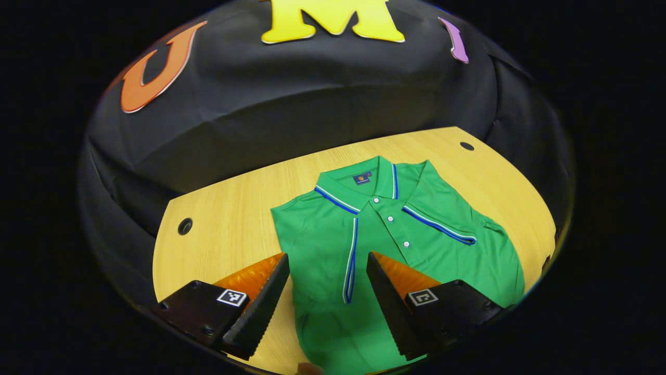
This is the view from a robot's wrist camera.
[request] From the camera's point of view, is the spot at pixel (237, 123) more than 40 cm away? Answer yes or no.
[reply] no
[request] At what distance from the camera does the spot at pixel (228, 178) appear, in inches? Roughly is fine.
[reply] about 15 in
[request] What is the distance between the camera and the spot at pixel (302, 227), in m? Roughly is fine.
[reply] about 0.26 m
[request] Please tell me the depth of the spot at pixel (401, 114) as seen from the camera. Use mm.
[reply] about 378 mm
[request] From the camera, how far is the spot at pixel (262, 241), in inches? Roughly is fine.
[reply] about 10 in
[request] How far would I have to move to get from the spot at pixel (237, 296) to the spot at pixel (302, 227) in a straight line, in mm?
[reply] about 194 mm
